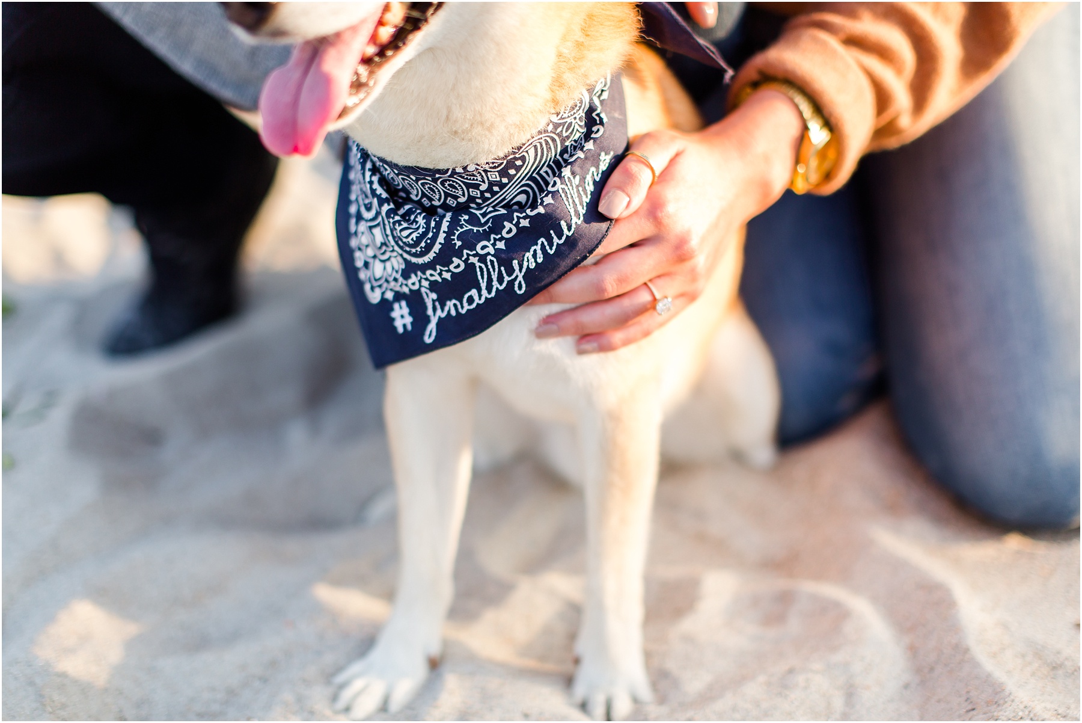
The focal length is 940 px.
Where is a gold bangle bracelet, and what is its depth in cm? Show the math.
Pixel: (813, 139)
Opposite edges: (773, 78), (826, 178)
Size in the image = sqrt((826 - 773)^2 + (178 - 78)^2) = 113 px
True size: about 6.6 cm
Distance from the camera = focal length * true size / size in the image = 940 * 6.6 / 113 = 54.9 cm
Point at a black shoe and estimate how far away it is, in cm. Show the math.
Pixel: (167, 319)
Opposite edges: (105, 341), (235, 296)
Size in the image = sqrt((235 - 105)^2 + (341 - 296)^2) = 138 px
True size: about 11.8 cm
Distance from the camera = focal length * true size / size in the image = 940 * 11.8 / 138 = 80.4 cm
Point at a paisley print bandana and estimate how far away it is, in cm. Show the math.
Pixel: (475, 230)
Opposite edges: (354, 301), (627, 136)
Size in the image = sqrt((627 - 354)^2 + (301 - 136)^2) = 319 px
True size: about 16.1 cm
Distance from the camera = focal length * true size / size in the image = 940 * 16.1 / 319 = 47.4 cm
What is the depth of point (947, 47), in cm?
56.0
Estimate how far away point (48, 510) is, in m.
0.626
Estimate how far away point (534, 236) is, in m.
0.465
